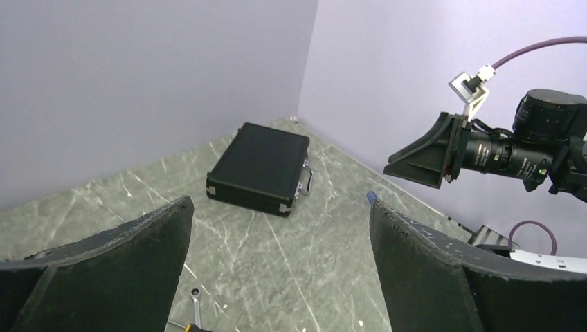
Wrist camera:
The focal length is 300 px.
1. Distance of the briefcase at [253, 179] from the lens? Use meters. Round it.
approx. 0.71 meters
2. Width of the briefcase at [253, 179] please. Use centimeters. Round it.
approx. 26 centimeters
